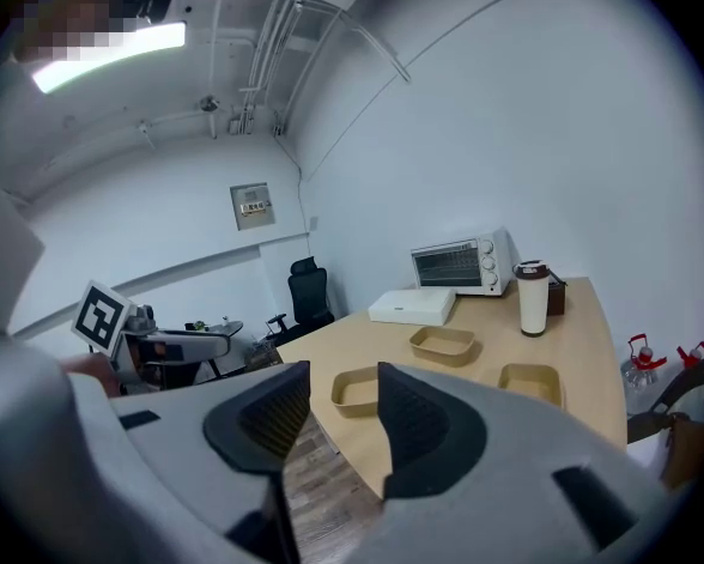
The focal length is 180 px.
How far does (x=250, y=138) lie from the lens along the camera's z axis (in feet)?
6.002

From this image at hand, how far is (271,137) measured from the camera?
1.981m

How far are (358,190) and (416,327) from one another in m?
1.252

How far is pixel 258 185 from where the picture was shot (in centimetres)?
193.8

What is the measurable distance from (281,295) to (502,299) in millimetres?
2126

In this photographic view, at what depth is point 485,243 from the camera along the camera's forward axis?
59.7 cm

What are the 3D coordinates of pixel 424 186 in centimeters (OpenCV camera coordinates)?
(44.1, -57.2, 97.3)

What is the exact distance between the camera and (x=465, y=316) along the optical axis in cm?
59.9

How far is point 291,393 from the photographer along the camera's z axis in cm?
8.6

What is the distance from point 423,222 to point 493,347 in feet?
2.864

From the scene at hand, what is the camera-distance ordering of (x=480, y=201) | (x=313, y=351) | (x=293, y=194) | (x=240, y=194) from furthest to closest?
(x=293, y=194), (x=240, y=194), (x=480, y=201), (x=313, y=351)

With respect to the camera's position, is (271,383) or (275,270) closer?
(271,383)

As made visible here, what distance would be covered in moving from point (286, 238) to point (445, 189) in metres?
1.881

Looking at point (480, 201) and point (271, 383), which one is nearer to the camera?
point (271, 383)

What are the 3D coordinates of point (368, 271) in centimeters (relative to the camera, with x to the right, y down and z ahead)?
(15.2, -10.1, 168.7)

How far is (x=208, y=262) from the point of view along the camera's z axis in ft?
5.572

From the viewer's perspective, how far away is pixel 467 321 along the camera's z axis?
0.566 meters

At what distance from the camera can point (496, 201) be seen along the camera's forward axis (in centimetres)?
69.3

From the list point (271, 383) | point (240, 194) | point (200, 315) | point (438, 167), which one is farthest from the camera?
point (240, 194)

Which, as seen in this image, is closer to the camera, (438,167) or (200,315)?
(438,167)

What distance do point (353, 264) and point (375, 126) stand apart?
1239 mm

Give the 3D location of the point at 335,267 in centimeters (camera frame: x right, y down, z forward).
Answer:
(-19.5, -17.4, 216.8)

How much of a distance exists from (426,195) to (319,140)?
4.810ft
